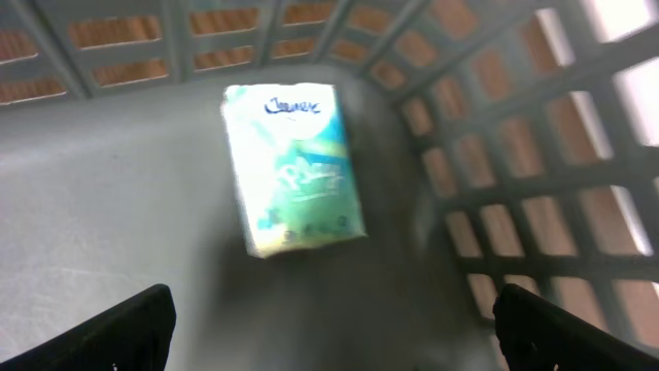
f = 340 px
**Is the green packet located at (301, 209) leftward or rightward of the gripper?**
The side of the gripper that the green packet is on is the left.

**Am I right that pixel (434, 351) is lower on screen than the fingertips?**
Yes.

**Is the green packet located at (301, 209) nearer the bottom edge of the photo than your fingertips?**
No.

